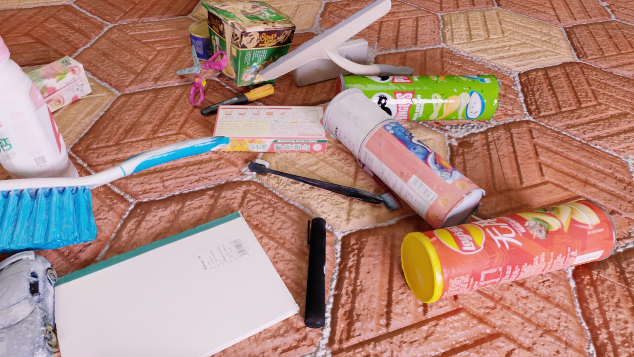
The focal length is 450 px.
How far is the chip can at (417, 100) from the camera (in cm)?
67.7
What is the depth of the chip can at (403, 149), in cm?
55.4
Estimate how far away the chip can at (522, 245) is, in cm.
47.8
